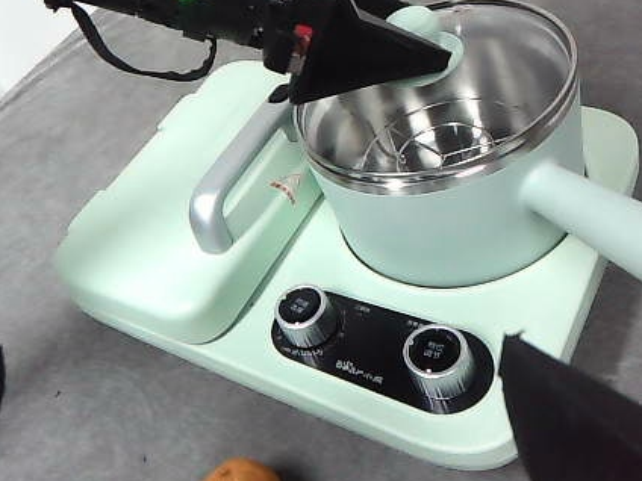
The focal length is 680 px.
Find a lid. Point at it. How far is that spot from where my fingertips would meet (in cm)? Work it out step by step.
Where the fingertips would meet: at (257, 361), depth ≈ 12.3 cm
Lid: at (402, 138), depth ≈ 42.8 cm
Forward = object depth - fingertip depth = 42.8 - 12.3 = 30.5 cm
Right of the fingertips ≈ 9.3 cm
Down from the fingertips ≈ -6.7 cm
Distance = sqrt(forward^2 + right^2 + down^2) = sqrt(30.5^2 + 9.3^2 + (-6.7)^2) = 32.6 cm
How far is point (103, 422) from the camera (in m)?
0.498
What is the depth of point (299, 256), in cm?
46.1
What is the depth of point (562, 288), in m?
0.370
